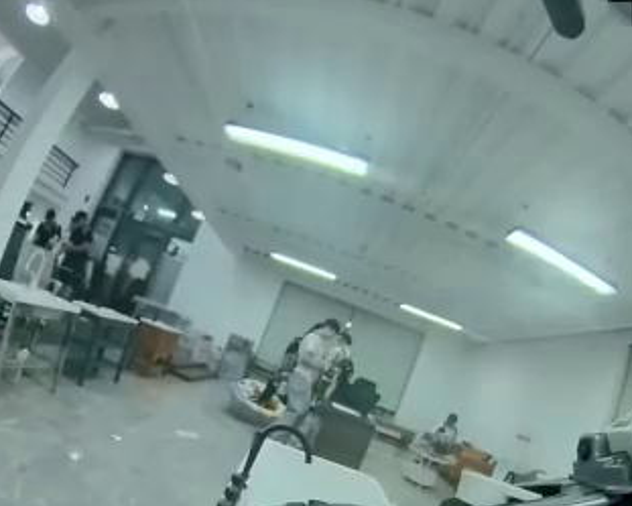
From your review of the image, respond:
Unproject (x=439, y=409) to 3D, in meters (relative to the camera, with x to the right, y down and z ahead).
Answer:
(2.358, 2.749, 4.957)

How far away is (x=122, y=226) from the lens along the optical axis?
5235mm

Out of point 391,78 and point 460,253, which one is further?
point 460,253

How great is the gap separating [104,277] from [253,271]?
2.75 meters

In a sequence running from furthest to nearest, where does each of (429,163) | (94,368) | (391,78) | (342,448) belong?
(94,368) → (429,163) → (342,448) → (391,78)

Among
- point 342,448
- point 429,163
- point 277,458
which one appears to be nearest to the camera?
point 277,458

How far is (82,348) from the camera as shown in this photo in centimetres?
267.2

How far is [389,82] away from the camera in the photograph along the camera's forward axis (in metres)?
2.07

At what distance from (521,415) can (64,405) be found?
576.9 centimetres

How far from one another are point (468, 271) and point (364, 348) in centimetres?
213.3

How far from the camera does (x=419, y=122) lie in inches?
89.93

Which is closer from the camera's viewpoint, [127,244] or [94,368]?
[94,368]

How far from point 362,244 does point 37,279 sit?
3.90 meters

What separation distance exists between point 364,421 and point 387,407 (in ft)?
9.00

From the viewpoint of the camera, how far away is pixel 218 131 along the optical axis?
3.21 m

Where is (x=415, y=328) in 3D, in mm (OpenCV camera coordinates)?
(1766, 1255, 5192)

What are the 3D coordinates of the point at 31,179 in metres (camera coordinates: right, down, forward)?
(-1.998, -0.678, 1.799)

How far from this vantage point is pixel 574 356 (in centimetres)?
357.9

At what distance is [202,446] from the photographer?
2.21m

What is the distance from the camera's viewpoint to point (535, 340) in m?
4.41

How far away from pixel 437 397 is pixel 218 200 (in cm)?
515.0

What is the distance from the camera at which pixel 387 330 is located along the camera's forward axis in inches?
202.85
